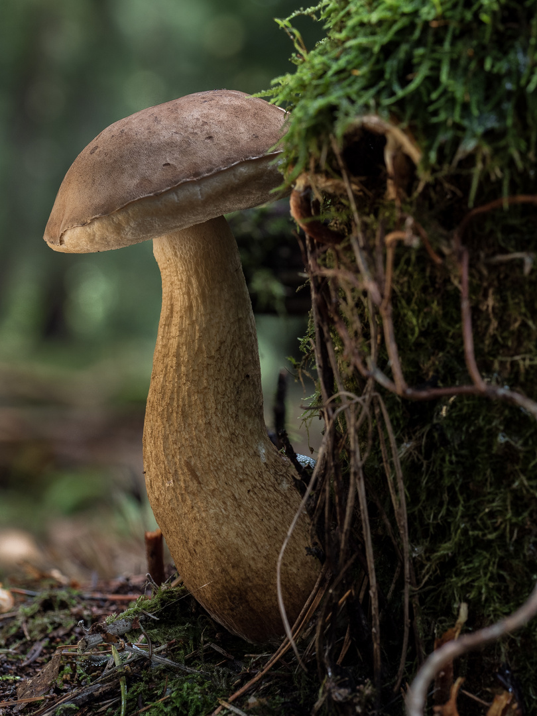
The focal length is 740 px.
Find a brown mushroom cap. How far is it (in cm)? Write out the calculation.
Position in the image: (167, 171)
Endpoints: (46, 225), (283, 119)
Size in pixels = √((283 − 46)² + (225 − 119)²) = 260 px
Actual size ≈ 6.6 cm
Distance = focal length × actual size / size in pixels = 740 × 6.6 / 260 = 18.8 cm
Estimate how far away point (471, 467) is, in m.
0.172
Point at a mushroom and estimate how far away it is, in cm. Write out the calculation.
Position in the image: (199, 343)
Endpoints: (160, 107), (250, 640)
Size in pixels = √((250 − 160)² + (640 − 107)²) = 541 px
Actual size ≈ 15.1 cm
Distance = focal length × actual size / size in pixels = 740 × 15.1 / 541 = 20.7 cm
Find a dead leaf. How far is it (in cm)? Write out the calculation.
Position in the image: (40, 679)
Endpoints: (18, 698), (61, 657)
Size in pixels = √((61 − 18)² + (698 − 657)²) = 59 px
Actual size ≈ 1.7 cm
Distance = focal length × actual size / size in pixels = 740 × 1.7 / 59 = 21.3 cm
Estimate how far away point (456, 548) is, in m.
0.172
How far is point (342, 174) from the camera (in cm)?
16.8
